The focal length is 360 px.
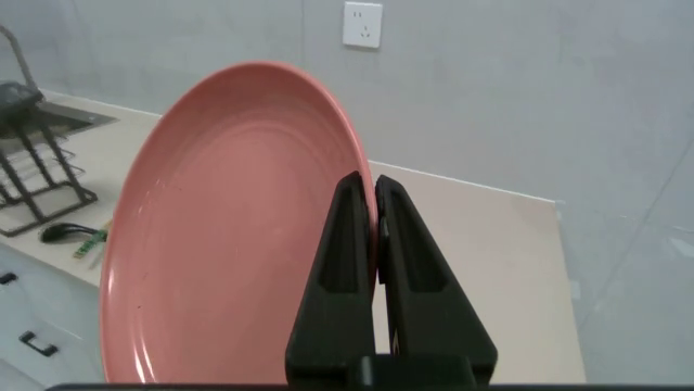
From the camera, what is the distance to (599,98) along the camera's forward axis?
2.157ft

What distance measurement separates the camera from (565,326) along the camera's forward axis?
1.533 ft

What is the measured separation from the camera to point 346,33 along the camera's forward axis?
0.771 m

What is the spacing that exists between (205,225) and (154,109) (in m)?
1.113

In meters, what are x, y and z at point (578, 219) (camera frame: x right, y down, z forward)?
(0.536, 0.049, 0.786)

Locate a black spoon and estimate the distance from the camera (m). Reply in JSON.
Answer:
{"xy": [65, 230], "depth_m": 0.588}

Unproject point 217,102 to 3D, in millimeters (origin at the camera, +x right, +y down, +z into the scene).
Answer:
(-59, -45, 168)

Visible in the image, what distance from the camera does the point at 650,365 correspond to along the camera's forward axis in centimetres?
91.0

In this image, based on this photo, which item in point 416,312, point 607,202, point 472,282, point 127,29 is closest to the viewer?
point 416,312

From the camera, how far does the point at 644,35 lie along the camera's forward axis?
0.589m

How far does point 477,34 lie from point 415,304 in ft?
2.428

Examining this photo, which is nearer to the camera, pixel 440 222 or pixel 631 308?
pixel 440 222

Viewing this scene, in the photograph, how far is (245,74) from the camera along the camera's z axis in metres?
0.154

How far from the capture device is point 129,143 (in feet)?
2.951

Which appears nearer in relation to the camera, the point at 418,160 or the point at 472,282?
the point at 472,282

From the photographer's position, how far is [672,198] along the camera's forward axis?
2.274 ft

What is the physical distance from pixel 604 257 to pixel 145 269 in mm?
953

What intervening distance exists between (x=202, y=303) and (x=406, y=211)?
4.68 inches
